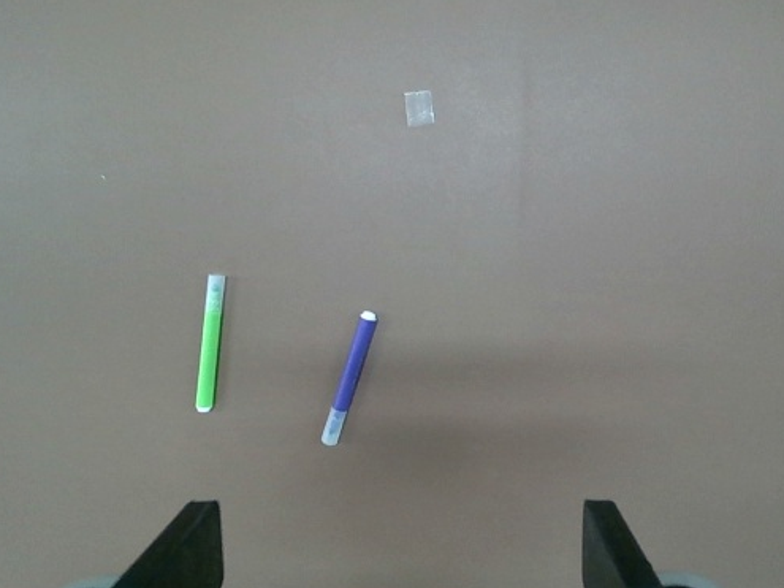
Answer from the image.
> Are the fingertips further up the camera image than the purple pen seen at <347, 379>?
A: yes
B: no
B
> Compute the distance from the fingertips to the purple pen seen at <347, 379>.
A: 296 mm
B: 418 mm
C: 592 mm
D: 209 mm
B
